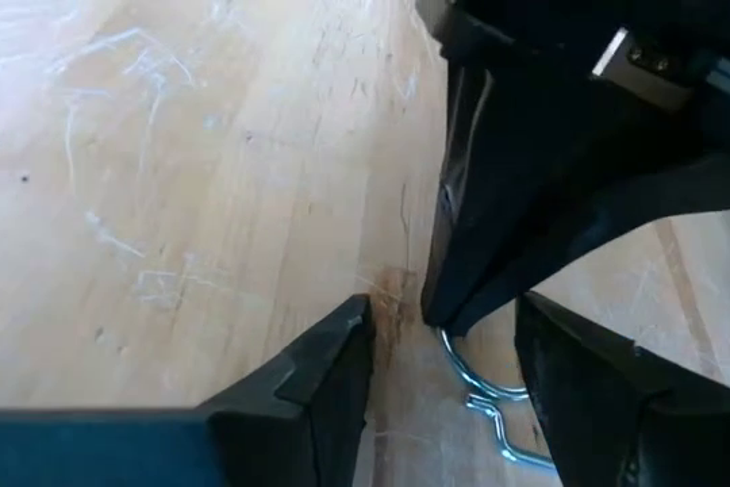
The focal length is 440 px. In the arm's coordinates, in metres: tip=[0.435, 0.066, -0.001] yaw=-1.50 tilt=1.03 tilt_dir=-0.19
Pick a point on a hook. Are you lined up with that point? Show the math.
Hook: pixel (472, 386)
Going straight down, the gripper lands at: (438, 315)
Offset right in the picture ≈ 0.011 m
Offset up in the picture ≈ -0.015 m
Picture right, in the arm's axes = (cos(yaw), sin(yaw)) = (cos(-1.50), sin(-1.50)) = (0.071, -0.997)
Picture up, in the arm's axes = (-sin(yaw), cos(yaw)) = (0.997, 0.071)
Move = offset right * picture right + offset up * picture up = 0.011 * (0.071, -0.997) + (-0.015) * (0.997, 0.071) = (-0.014, -0.012) m
New position = tip + move = (0.435, 0.066) + (-0.014, -0.012) = (0.421, 0.054) m
Distance to move = sqrt((-0.014)^2 + (-0.012)^2) = 0.018 m
Lined up (within 0.02 m)? 0.018 < 0.02, so yes
